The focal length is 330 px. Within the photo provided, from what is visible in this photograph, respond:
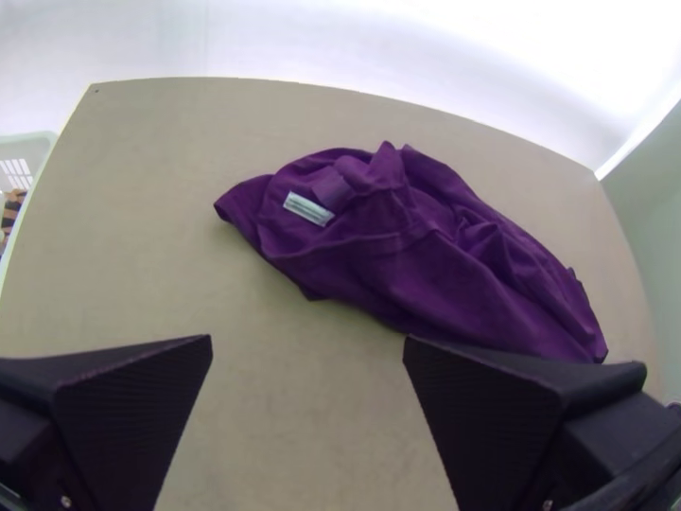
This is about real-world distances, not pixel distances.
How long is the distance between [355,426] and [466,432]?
228mm

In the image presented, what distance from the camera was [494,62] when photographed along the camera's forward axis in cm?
50.9

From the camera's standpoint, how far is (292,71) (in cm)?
49.4

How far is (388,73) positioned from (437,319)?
44.8 cm

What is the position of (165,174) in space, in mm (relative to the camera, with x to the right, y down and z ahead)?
(-202, -96, 332)

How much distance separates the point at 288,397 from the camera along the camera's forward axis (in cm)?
26.6

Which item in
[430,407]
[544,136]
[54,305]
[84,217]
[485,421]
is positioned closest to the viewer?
[485,421]

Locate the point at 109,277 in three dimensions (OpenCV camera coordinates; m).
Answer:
(-0.226, 0.021, 0.262)

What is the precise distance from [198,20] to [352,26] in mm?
243

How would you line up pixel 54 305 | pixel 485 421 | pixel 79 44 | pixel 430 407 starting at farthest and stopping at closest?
pixel 79 44 > pixel 54 305 > pixel 430 407 > pixel 485 421

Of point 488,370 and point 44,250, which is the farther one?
point 44,250

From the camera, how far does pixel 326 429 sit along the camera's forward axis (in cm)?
26.2

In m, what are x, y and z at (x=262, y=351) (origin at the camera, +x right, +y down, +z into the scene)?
(-0.069, 0.087, 0.279)

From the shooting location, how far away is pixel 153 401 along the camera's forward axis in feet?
0.211

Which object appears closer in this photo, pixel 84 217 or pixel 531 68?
pixel 84 217

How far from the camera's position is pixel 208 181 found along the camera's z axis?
1.128 feet

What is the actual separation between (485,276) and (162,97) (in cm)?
48.6

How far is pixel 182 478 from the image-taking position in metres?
0.204

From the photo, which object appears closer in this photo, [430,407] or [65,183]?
[430,407]

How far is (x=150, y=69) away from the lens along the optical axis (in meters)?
0.416

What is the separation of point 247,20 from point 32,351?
52.2 centimetres

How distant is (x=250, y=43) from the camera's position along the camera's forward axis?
42.9cm

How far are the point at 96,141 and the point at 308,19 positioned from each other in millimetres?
363
